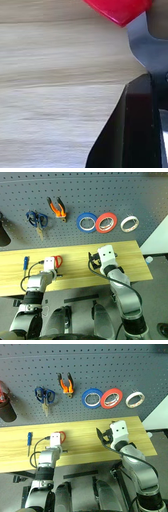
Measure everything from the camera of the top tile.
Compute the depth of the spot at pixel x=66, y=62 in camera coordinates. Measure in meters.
0.111 m.
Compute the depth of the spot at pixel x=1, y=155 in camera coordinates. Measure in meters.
0.118 m.
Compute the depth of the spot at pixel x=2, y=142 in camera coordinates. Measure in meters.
0.117 m.
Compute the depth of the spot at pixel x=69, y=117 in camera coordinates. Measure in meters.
0.112 m.
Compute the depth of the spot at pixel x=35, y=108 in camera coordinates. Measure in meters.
0.114 m.
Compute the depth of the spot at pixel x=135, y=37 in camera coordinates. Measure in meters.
0.101 m.
